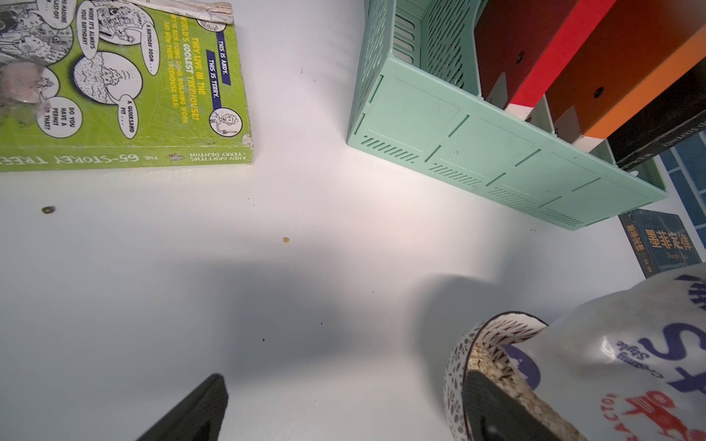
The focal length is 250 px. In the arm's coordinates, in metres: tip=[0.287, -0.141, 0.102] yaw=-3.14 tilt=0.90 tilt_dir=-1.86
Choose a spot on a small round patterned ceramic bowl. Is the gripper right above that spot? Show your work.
Small round patterned ceramic bowl: at (513, 326)
Where the gripper would land: (301, 361)
Error right in the picture ≈ 0.147 m
Error up in the picture ≈ 0.021 m
Picture right, in the arm's axes = (cos(yaw), sin(yaw)) = (cos(-3.14), sin(-3.14)) = (-1.000, -0.002)
Picture up, in the arm's axes = (-sin(yaw), cos(yaw)) = (0.002, -1.000)
Move = error right * picture right + error up * picture up = 0.147 * (-1.000, -0.002) + 0.021 * (0.002, -1.000) = (-0.147, -0.021) m
New position = tip + move = (0.287, -0.141) + (-0.147, -0.021) = (0.140, -0.162) m
Distance to move = sqrt((-0.147)^2 + (-0.021)^2) = 0.148 m
Lined up (within 0.02 m)? 0.148 >= 0.02, so no
